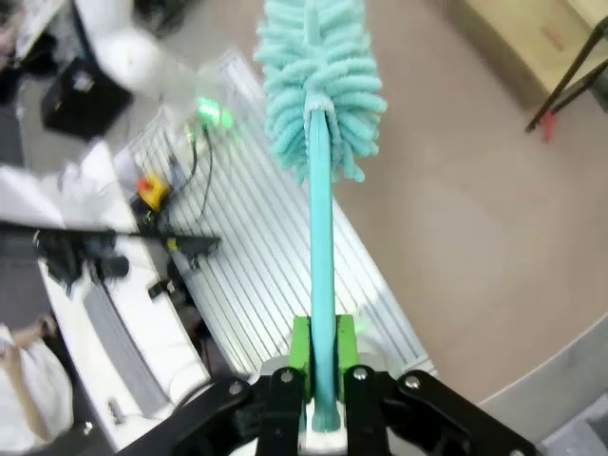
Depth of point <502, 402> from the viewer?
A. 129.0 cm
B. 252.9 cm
A
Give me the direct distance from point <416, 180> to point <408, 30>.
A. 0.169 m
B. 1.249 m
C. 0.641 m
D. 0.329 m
D
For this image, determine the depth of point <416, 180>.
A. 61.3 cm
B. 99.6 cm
A
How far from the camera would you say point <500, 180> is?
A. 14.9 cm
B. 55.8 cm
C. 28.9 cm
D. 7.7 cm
B
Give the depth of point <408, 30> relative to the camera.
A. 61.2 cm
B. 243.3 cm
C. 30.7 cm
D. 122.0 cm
A
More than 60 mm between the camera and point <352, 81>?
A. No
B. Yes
B
